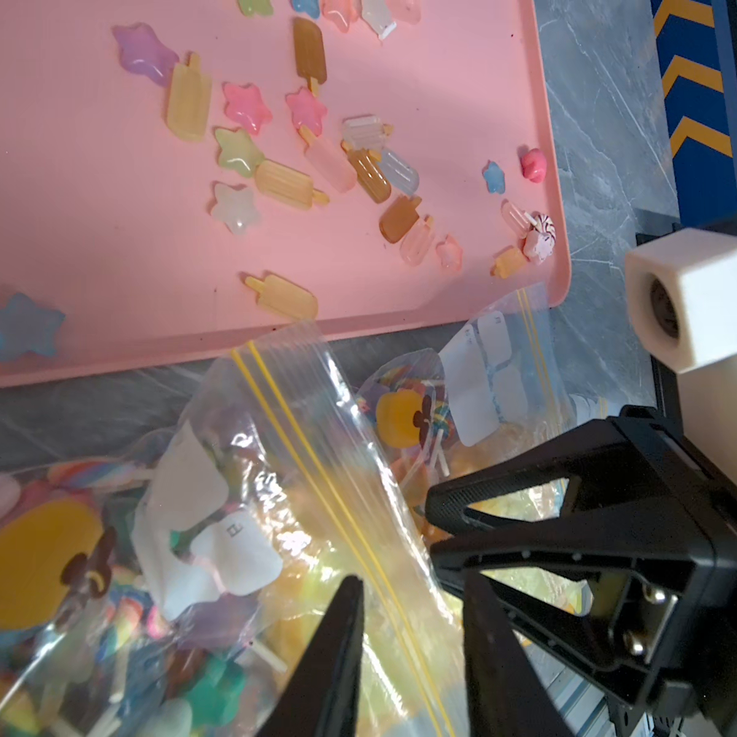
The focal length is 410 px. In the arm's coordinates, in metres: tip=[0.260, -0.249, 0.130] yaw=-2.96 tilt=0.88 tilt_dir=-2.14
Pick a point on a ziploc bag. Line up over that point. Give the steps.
Ziploc bag: at (263, 541)
Where the gripper would land: (251, 513)
Gap right in the picture ≈ -0.018 m (measured in the arm's xy plane; from this camera angle, the point appears right of the landing spot)
Gap up in the picture ≈ 0.004 m
Picture right, in the arm's axes = (cos(yaw), sin(yaw)) = (cos(-2.96), sin(-2.96)) = (-0.984, -0.181)
Picture up, in the arm's axes = (-sin(yaw), cos(yaw)) = (0.181, -0.984)
Move = gap right · picture right + gap up · picture up = -0.018 · (-0.984, -0.181) + 0.004 · (0.181, -0.984) = (0.018, -0.001) m
Target = tip + move = (0.260, -0.249) + (0.018, -0.001) = (0.278, -0.250) m
Distance to move = √(0.018² + (-0.001)²) = 0.018 m
Lined up already (within 0.02 m)? 0.018 < 0.02, so yes
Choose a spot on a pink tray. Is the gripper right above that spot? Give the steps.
Pink tray: at (21, 177)
Where the gripper would land: (251, 513)
Gap right in the picture ≈ -0.084 m
Gap up in the picture ≈ 0.115 m
Picture right, in the arm's axes = (cos(yaw), sin(yaw)) = (cos(-2.96), sin(-2.96)) = (-0.984, -0.181)
Picture up, in the arm's axes = (-sin(yaw), cos(yaw)) = (0.181, -0.984)
Move = gap right · picture right + gap up · picture up = -0.084 · (-0.984, -0.181) + 0.115 · (0.181, -0.984) = (0.103, -0.098) m
Target = tip + move = (0.260, -0.249) + (0.103, -0.098) = (0.363, -0.347) m
Distance to move = √(0.103² + (-0.098)²) = 0.142 m
Lined up (within 0.02 m)? 0.142 ≥ 0.02, so no
